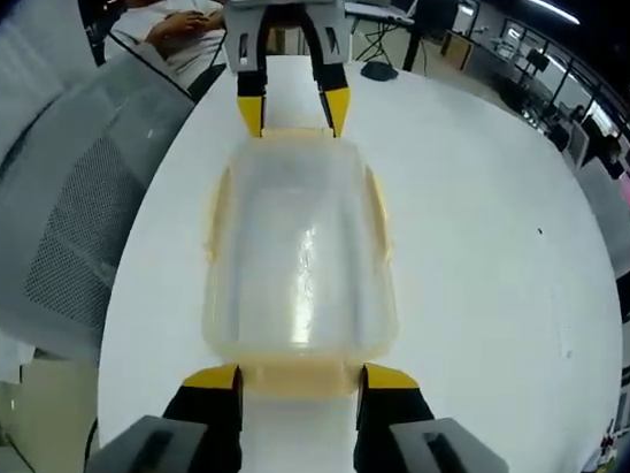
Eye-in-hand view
Quick one: depth of the table seen at (491,253)? Answer in a sentence.
=> The table seen at (491,253) sits 24.1cm from the camera.
How far off is the container seen at (298,256) from whoever took this picture? Answer in a sentence.
=> Measured from the camera, the container seen at (298,256) is 19.6cm away.
Which is farther from the spot the photo was taken from, the spot at (307,211) or the spot at (412,86)? Answer in a sentence.
=> Comparing the spot at (412,86) and the spot at (307,211), the more distant object is the spot at (412,86).
